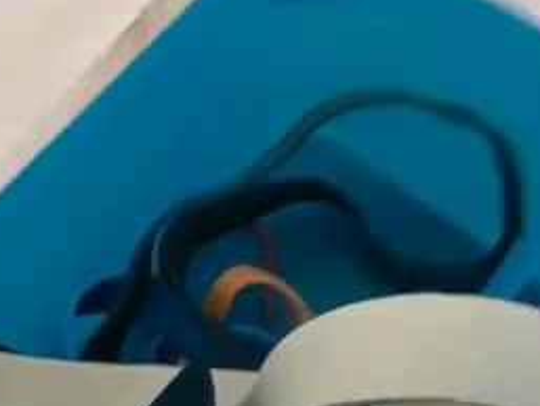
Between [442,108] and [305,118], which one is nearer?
[442,108]

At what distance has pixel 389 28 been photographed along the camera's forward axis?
0.523ft

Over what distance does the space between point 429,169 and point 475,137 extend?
0.022 meters

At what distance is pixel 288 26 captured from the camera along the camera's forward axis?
0.573 ft

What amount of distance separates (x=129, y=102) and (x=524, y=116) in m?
0.100

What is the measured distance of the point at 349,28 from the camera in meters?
0.165

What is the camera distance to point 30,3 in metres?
0.226

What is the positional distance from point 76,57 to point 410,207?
11.3cm

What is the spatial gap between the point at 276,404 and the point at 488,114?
92 millimetres

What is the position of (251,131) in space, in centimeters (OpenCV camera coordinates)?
(-0.6, -2.0, 19.8)

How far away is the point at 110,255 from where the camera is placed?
7.11 inches

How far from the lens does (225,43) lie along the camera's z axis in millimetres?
188

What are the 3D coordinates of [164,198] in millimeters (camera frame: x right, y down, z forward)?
(-30, -1, 189)

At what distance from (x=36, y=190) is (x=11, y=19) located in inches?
2.95

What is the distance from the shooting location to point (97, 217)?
184 millimetres

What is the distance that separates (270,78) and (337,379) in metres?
0.117

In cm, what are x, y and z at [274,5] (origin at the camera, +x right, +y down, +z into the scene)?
(0.0, -4.8, 17.2)

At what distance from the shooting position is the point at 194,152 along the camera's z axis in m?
0.194

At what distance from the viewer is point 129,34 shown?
8.66 inches
